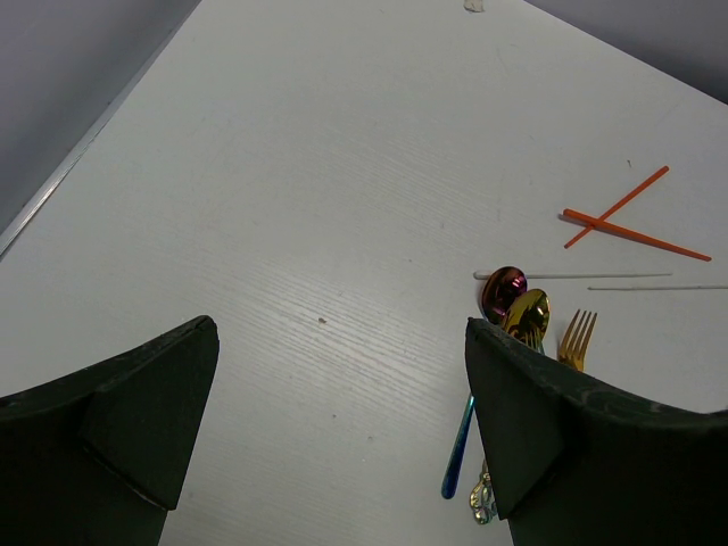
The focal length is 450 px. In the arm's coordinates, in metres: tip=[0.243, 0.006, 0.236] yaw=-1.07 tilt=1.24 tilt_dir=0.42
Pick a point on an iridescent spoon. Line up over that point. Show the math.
Iridescent spoon: at (506, 283)
Going straight down, the gripper lands at: (283, 393)
Offset right in the picture ≈ 0.192 m
Offset up in the picture ≈ 0.098 m
Picture right, in the arm's axes = (cos(yaw), sin(yaw)) = (cos(-1.07), sin(-1.07)) = (0.480, -0.877)
Picture up, in the arm's axes = (-sin(yaw), cos(yaw)) = (0.877, 0.480)
Move = offset right × picture right + offset up × picture up = 0.192 × (0.480, -0.877) + 0.098 × (0.877, 0.480) = (0.178, -0.121) m
Target = tip + move = (0.243, 0.006) + (0.178, -0.121) = (0.421, -0.115) m
Length of the move = √(0.178² + (-0.121)²) = 0.215 m
Already lined up (within 0.02 m)? 0.215 ≥ 0.02, so no
